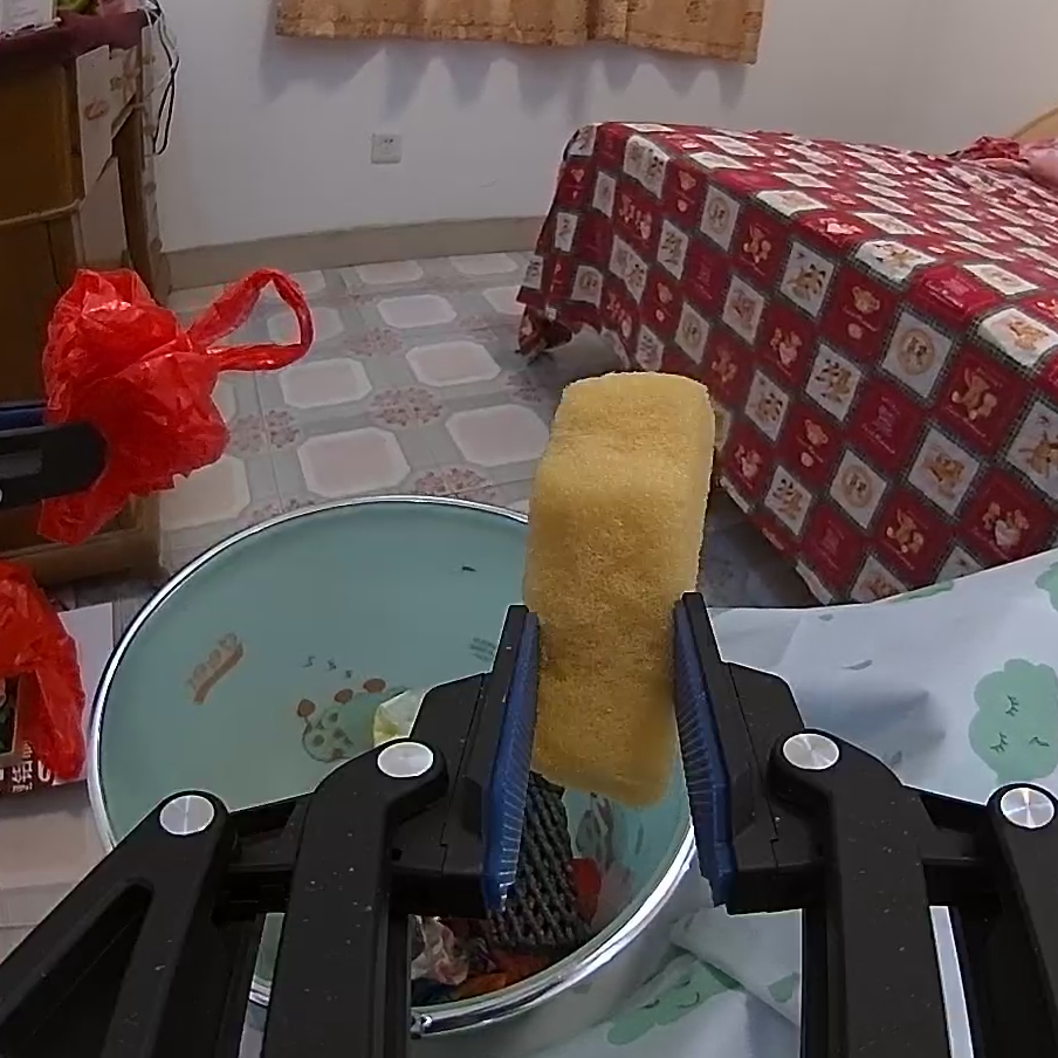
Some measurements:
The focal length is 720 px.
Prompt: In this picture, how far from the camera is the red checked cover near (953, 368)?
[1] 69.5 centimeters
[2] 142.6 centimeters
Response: 1

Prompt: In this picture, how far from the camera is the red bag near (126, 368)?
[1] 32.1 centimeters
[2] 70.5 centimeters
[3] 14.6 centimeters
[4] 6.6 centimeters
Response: 3

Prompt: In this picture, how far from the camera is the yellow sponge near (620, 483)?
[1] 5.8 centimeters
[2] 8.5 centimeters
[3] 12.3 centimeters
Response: 3

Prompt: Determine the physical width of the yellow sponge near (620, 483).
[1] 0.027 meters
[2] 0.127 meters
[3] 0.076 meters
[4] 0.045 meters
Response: 1

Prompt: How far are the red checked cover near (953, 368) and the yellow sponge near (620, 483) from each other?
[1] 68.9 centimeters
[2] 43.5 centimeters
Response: 1

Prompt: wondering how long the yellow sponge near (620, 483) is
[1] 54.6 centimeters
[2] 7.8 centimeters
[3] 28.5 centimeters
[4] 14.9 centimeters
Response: 2

